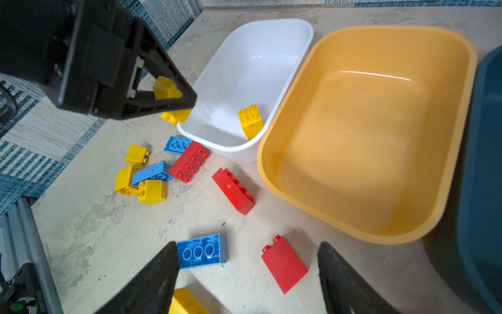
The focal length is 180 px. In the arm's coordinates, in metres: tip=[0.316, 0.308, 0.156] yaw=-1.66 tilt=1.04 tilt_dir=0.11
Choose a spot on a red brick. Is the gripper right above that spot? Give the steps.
Red brick: pixel (284, 263)
Spot straight below the gripper: (282, 263)
Error right in the picture ≈ 0.003 m
Error up in the picture ≈ 0.000 m
Picture right, in the arm's axes = (cos(yaw), sin(yaw)) = (cos(-1.66), sin(-1.66)) = (-0.089, -0.996)
Picture up, in the arm's axes = (-sin(yaw), cos(yaw)) = (0.996, -0.089)
Move = error right × picture right + error up × picture up = 0.003 × (-0.089, -0.996) + 0.000 × (0.996, -0.089) = (0.000, -0.003) m
Goal = tip + move = (0.316, 0.308) + (0.000, -0.003) = (0.316, 0.305) m
Length of the move = √(0.000² + (-0.003)²) = 0.003 m
Lined up (within 0.02 m)? 0.003 < 0.02, so yes
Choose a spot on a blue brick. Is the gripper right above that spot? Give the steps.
Blue brick: pixel (201, 251)
Spot straight below the gripper: (282, 263)
Error right in the picture ≈ -0.108 m
Error up in the picture ≈ 0.014 m
Picture right, in the arm's axes = (cos(yaw), sin(yaw)) = (cos(-1.66), sin(-1.66)) = (-0.089, -0.996)
Picture up, in the arm's axes = (-sin(yaw), cos(yaw)) = (0.996, -0.089)
Move = error right × picture right + error up × picture up = -0.108 × (-0.089, -0.996) + 0.014 × (0.996, -0.089) = (0.024, 0.106) m
Goal = tip + move = (0.316, 0.308) + (0.024, 0.106) = (0.340, 0.414) m
Length of the move = √(0.024² + 0.106²) = 0.109 m
Lined up (within 0.02 m)? 0.109 ≥ 0.02, so no
